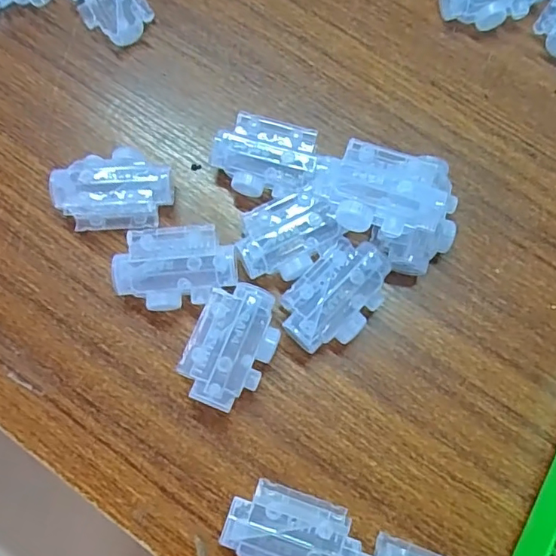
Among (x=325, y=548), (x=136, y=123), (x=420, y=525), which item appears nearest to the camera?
(x=325, y=548)

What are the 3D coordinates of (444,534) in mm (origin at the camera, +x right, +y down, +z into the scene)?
(92, 142, 294)

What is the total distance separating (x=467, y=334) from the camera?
1.057ft

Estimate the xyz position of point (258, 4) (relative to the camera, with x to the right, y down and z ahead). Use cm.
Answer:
(-1.4, -19.3, 37.6)

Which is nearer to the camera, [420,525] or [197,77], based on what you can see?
[420,525]

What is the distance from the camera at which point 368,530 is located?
0.29 m

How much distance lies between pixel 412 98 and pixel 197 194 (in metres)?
0.16

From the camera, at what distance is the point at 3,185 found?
1.107 feet

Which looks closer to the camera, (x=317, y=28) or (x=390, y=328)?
(x=390, y=328)

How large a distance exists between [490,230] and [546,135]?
81mm

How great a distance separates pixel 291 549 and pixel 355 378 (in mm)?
99

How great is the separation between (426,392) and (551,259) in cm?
11.8

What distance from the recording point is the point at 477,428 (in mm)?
308

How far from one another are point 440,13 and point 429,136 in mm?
97

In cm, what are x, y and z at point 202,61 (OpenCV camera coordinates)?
(-5.2, -14.9, 36.6)

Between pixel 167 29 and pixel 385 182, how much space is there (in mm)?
201

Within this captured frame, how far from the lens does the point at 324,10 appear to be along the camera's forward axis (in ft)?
1.24

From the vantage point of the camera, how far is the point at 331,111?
0.36 meters

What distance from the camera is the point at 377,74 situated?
0.36 metres

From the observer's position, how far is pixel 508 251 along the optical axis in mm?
336

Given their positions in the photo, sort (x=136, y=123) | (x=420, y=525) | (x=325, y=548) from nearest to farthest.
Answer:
(x=325, y=548), (x=420, y=525), (x=136, y=123)

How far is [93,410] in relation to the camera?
305 mm
